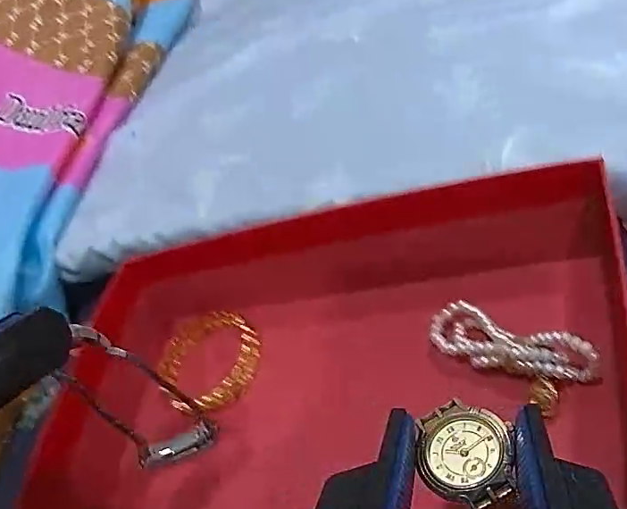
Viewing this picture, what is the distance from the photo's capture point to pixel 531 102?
0.231 m

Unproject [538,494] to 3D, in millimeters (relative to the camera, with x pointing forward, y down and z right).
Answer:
(80, 40, 36)

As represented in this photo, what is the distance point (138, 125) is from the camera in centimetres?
45.5

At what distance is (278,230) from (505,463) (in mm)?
152

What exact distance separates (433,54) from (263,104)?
11.7 cm

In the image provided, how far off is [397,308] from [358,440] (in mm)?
59

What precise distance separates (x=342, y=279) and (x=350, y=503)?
0.160 metres

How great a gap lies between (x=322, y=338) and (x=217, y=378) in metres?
0.058

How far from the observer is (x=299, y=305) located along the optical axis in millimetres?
260

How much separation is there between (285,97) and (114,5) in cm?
34.5

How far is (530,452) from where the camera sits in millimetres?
93

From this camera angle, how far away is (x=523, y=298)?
7.90 inches

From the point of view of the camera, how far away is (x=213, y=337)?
0.276m

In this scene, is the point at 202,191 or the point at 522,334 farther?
the point at 202,191

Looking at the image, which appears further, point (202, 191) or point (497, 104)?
point (202, 191)

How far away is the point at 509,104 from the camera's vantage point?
0.238 m

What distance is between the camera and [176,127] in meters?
0.406

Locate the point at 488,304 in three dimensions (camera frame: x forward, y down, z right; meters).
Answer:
(0.207, 0.020, 0.068)

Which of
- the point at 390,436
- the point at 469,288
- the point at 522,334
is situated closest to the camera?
the point at 390,436

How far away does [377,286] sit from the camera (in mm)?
240

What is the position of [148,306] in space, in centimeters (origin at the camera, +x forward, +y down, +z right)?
(29.2, 2.7, -9.1)

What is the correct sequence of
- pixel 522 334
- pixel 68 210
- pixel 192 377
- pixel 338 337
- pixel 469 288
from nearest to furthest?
pixel 522 334
pixel 469 288
pixel 338 337
pixel 192 377
pixel 68 210

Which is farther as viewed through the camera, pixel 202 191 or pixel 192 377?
pixel 202 191
